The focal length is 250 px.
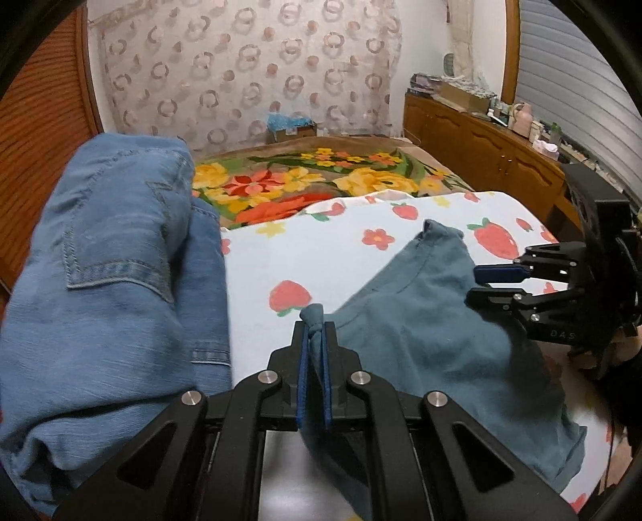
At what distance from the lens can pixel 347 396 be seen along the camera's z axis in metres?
0.074

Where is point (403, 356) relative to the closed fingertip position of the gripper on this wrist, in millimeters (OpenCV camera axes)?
(58, 21, 19)

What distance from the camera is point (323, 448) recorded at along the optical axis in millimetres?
118

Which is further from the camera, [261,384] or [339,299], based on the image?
[339,299]

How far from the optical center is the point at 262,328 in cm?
18.3

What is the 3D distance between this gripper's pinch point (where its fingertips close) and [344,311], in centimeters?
5.9

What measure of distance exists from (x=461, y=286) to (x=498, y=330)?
52mm

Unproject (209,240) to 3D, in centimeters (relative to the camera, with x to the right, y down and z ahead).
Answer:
(-8.5, -2.5, 18.8)

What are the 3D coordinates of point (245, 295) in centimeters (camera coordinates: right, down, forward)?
(-5.8, 2.1, 20.2)

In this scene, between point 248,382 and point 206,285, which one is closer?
point 248,382

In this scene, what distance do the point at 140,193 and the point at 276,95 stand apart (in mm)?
1809

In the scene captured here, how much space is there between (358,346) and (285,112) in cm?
186.5

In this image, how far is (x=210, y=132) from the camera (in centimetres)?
150.0

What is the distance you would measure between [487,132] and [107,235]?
1.670m

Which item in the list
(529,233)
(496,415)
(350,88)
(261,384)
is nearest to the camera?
(261,384)

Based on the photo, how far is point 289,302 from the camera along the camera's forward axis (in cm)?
19.9

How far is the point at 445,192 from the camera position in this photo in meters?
0.852

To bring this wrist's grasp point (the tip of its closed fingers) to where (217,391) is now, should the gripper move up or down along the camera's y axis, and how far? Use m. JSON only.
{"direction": "down", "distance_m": 0.033}

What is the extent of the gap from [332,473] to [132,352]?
125 mm

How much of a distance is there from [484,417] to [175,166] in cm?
28.5

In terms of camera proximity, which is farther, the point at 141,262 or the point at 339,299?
the point at 339,299

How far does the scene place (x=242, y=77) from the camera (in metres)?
1.282

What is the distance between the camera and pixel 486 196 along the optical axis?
328 mm

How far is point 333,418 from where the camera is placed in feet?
0.215

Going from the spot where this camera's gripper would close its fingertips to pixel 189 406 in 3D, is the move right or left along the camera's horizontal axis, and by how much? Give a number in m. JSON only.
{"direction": "left", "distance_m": 0.038}

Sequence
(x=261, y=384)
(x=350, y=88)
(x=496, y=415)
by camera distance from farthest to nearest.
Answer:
1. (x=350, y=88)
2. (x=496, y=415)
3. (x=261, y=384)

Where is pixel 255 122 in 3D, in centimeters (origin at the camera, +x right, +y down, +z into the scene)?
(-43.6, -107.5, 154.9)
